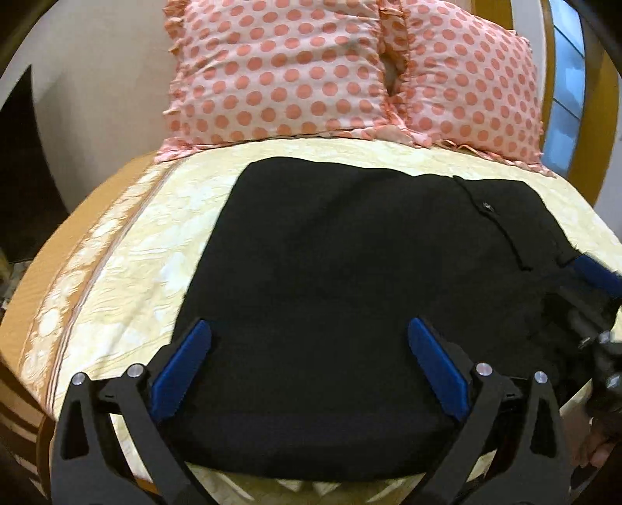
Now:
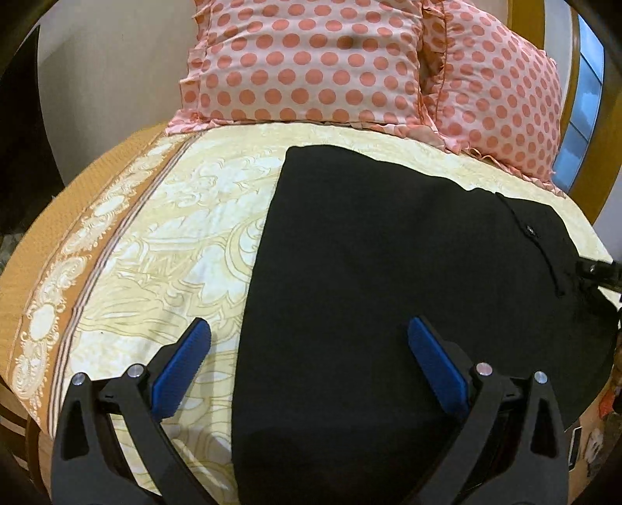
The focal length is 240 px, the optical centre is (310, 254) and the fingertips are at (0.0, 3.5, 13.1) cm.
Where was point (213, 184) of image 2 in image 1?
[186, 203]
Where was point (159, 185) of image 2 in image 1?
[145, 208]
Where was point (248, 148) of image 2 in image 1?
[220, 169]
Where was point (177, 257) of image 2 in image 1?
[152, 264]
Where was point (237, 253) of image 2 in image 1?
[196, 259]
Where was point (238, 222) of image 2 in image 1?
[198, 234]
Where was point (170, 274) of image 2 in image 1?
[145, 277]
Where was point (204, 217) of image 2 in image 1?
[175, 232]
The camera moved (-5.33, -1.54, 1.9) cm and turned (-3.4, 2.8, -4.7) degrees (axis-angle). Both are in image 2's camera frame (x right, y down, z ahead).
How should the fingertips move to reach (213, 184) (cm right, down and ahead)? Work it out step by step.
Match in image 1: (186, 203)
Lens distortion: too large to triangulate
Depth by eye ≈ 21.5 cm
Right of the camera ≈ -9.5 cm
Down from the camera ≈ -6.9 cm
Offset = (right, down, depth) - fingertips = (-9.5, -6.9, 21.5) - (0.0, 3.5, 13.1) = (-9.5, -10.4, 8.4) cm
If I closed now, would that point be between the fingertips? no
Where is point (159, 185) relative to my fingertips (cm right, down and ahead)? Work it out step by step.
Match in image 1: (145, 208)
Lens distortion: too large to triangulate
Depth by eye ≈ 21.8 cm
Right of the camera ≈ -16.7 cm
Down from the camera ≈ -7.6 cm
Offset = (right, down, depth) - fingertips = (-16.7, -7.6, 21.8) - (0.0, 3.5, 13.1) = (-16.7, -11.1, 8.7) cm
If I closed now, would that point be between the fingertips? no
